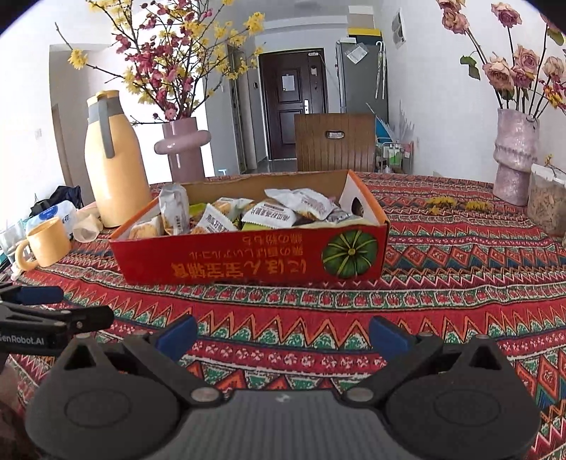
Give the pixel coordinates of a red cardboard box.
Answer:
(248, 262)

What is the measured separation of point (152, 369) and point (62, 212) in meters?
0.635

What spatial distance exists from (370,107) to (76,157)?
4.173 metres

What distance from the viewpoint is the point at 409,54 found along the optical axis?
142.9cm

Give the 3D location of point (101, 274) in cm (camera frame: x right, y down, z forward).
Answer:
(-28.2, 2.9, 33.5)

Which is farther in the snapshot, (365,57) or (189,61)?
(365,57)

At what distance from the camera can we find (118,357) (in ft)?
0.233

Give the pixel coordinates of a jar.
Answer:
(547, 209)

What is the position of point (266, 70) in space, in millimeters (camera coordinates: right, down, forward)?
(-316, -3294, 3827)

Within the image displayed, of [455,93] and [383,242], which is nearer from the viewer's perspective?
[383,242]

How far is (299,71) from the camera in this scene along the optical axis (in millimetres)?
3830

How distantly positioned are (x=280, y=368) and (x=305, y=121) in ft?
4.004

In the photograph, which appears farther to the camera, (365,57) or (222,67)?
(365,57)

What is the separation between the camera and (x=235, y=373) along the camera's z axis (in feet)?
0.635

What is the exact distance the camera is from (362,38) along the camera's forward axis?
85.29 inches

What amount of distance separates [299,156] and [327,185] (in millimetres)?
852

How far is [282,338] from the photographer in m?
0.224

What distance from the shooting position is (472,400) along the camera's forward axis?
43mm

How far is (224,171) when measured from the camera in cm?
308.0
